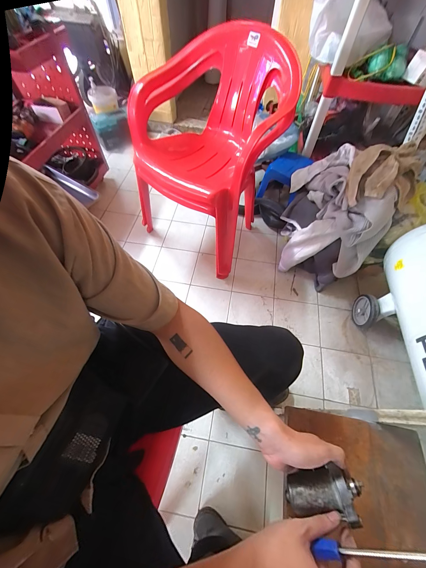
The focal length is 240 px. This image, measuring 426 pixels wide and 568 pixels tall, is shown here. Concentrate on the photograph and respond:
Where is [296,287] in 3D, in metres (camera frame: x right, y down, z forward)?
(0.392, 0.017, 1.111)

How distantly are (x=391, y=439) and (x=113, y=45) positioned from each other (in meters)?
2.06

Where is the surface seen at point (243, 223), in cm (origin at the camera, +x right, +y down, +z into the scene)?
(16.9, -32.8, 129.5)

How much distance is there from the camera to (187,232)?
1262mm

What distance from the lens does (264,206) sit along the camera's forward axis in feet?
4.15

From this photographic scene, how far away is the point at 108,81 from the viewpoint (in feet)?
4.87

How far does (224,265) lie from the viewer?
1.05 meters

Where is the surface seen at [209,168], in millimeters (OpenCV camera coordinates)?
(-13, -441, 910)

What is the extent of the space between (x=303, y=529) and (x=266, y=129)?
84.2 centimetres

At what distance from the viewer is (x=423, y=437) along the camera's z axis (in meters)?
0.80

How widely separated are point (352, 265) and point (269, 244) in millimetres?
422

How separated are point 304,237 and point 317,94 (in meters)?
0.75

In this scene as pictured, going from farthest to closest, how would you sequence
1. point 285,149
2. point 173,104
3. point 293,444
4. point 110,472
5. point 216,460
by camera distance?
point 173,104 > point 285,149 > point 216,460 > point 110,472 > point 293,444

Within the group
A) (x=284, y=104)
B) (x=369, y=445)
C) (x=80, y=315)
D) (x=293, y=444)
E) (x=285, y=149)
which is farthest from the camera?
(x=285, y=149)

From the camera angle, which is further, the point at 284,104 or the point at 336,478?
the point at 284,104

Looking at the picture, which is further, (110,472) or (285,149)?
(285,149)

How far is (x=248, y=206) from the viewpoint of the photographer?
46.73 inches

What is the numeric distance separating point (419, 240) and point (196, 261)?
0.85 metres

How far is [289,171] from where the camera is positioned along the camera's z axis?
118.9cm

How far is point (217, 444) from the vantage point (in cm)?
80.1

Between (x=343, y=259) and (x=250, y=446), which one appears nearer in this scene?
(x=250, y=446)

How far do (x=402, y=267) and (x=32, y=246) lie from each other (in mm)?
984

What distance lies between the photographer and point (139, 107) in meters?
0.86
